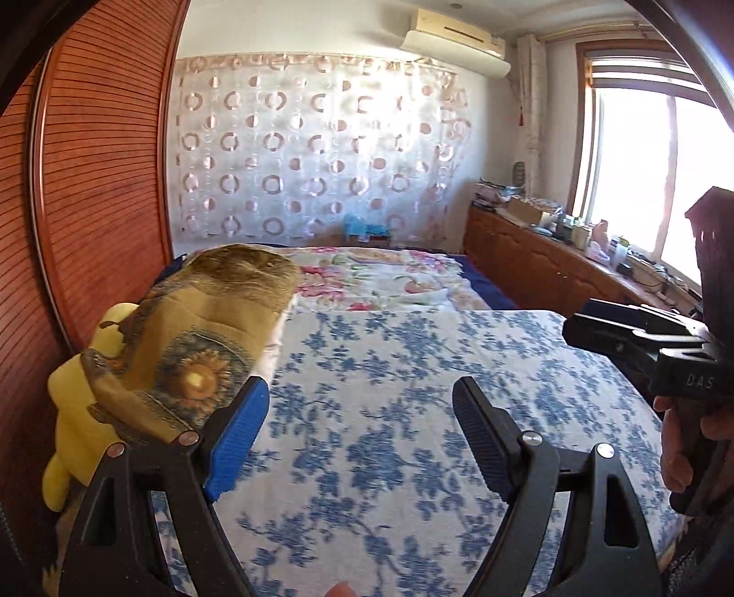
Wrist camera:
camera to the spot at (369, 101) distance pls
[centimetres] Just the number.

155

How far back from the spot at (492, 424) is the spot at (403, 165) along the optical axis? [centimetres] Just the number.

174

camera to the spot at (140, 302) distance pls
[centimetres] Just the number.

77

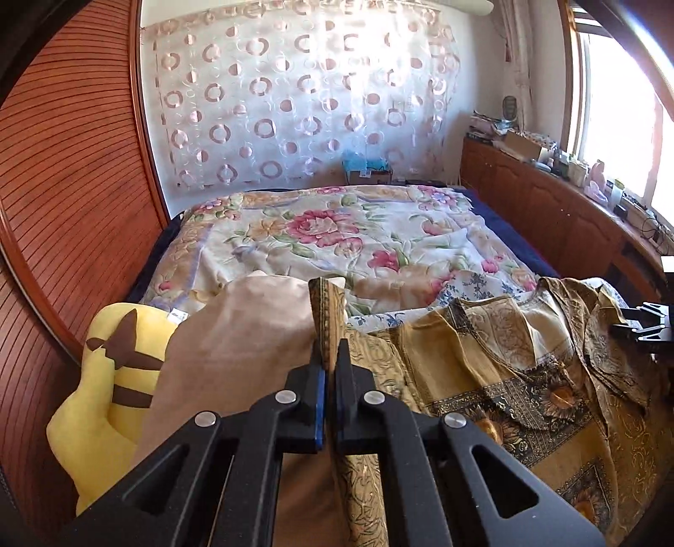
camera to the spot at (335, 61) distance pls
[centimetres] Just the number.

121

How far back from the spot at (460, 387) is the spot at (138, 428) along the optical axis? [centimetres] Just the number.

4

camera to the spot at (380, 182) distance pls
[centimetres] Just the number.

156

